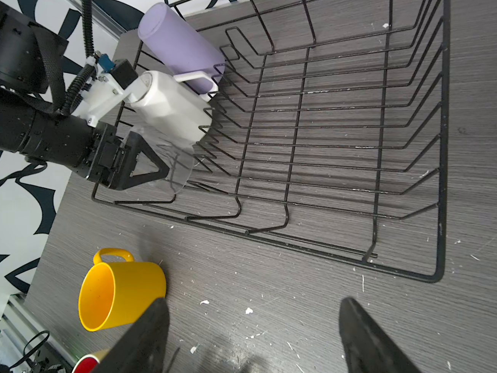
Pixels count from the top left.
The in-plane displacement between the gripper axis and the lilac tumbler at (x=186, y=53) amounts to 11.2 cm left and 5.3 cm up.
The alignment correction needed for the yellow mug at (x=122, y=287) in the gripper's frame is 18.2 cm left and 20.3 cm down.
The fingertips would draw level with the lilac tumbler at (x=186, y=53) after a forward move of 35.2 cm.
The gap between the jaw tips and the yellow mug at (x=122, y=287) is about 32.3 cm.
